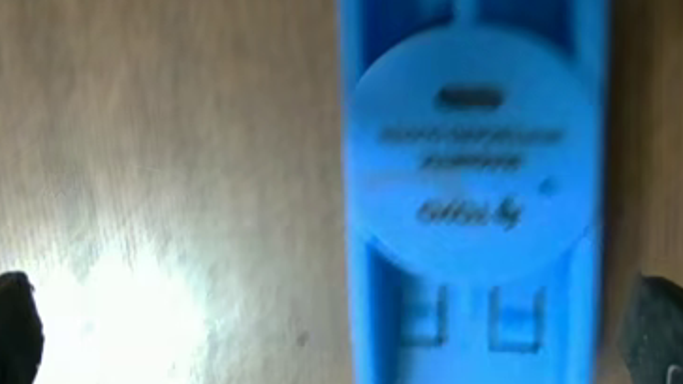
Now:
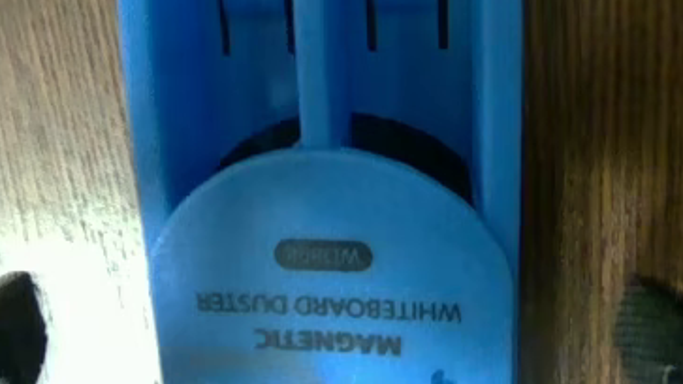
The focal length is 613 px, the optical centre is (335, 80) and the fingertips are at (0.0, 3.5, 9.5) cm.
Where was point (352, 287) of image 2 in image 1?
[489, 120]
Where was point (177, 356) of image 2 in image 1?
[363, 175]
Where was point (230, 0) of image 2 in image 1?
out of view
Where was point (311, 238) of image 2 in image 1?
[462, 84]
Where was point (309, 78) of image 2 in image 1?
out of view
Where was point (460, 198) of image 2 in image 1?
[563, 57]
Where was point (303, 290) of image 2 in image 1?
[455, 124]
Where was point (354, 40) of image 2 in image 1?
out of view
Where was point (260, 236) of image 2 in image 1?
[427, 84]
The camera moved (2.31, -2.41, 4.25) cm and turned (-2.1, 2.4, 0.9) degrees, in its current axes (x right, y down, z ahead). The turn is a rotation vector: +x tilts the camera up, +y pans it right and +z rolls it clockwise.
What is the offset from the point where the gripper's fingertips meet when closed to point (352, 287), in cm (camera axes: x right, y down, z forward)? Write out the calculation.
Same point in image 1: (489, 120)
Lens distortion: small
Corrected for the turn = (489, 120) rotated by (2.1, -2.4, -0.9) degrees = (462, 95)
Parallax in y = 95 - 287 = -192 px
Pixels from centre = 95 - 80 = 15 px
Depth = (focal length * move down - pixels from centre * move ahead) / parallax = (613 * (-2.41) - 15 * 4.25) / (-192) = (-1477.33 - 63.75) / (-192) = -1541.08 / (-192) = 8.0 cm
Right of the camera = (x - centre x) * depth / focal length = (352 - 335) * 8.0 / 613 = 0.2 cm
Down from the camera = (y - centre y) * depth / focal length = (287 - 80) * 8.0 / 613 = 2.7 cm
From the fingertips = (right, down, depth) - fingertips = (0.2, 2.7, 8.0) - (0.0, 3.5, 9.5) = (0.2, -0.8, -1.5) cm
Is that point where the fingertips would close? maybe
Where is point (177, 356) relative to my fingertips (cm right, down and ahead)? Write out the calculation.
Same point in image 1: (363, 175)
Lens distortion: small
Corrected for the turn = (363, 175) rotated by (2.1, -2.4, -0.9) degrees = (339, 152)
Parallax in y = 152 - 356 = -204 px
Pixels from centre = 152 - 80 = 72 px
Depth = (focal length * move down - pixels from centre * move ahead) / parallax = (613 * (-2.41) - 72 * 4.25) / (-204) = (-1477.33 - 306) / (-204) = -1783.33 / (-204) = 8.7 cm
Right of the camera = (x - centre x) * depth / focal length = (177 - 335) * 8.7 / 613 = -2.2 cm
Down from the camera = (y - centre y) * depth / focal length = (356 - 80) * 8.7 / 613 = 3.9 cm
From the fingertips = (right, down, depth) - fingertips = (-2.2, 3.9, 8.7) - (0.0, 3.5, 9.5) = (-2.2, 0.4, -0.8) cm
Is that point where the fingertips would close? maybe
